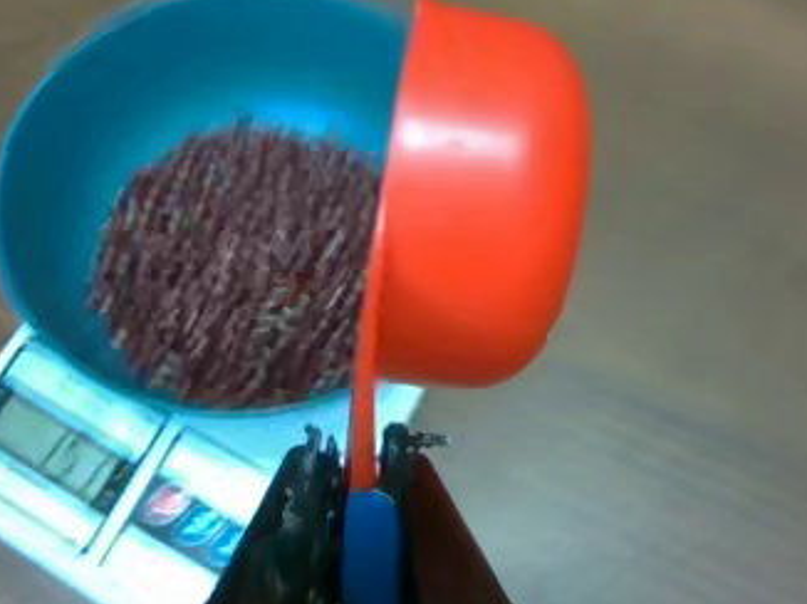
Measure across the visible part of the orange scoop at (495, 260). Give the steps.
Actual span: about 2.8 cm
Endpoints: (374, 241), (570, 273)
Span in pixels = sqrt((570 - 374)^2 + (273 - 241)^2) = 199 px
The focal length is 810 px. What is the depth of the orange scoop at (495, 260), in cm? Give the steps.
Depth = focal length * actual span / span in pixels = 810 * 2.8 / 199 = 11.4 cm
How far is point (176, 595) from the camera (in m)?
0.281
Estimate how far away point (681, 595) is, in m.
0.300
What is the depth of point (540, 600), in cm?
29.7
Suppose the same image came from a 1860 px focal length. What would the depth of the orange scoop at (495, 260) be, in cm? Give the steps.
Depth = focal length * actual span / span in pixels = 1860 * 2.8 / 199 = 26.2 cm
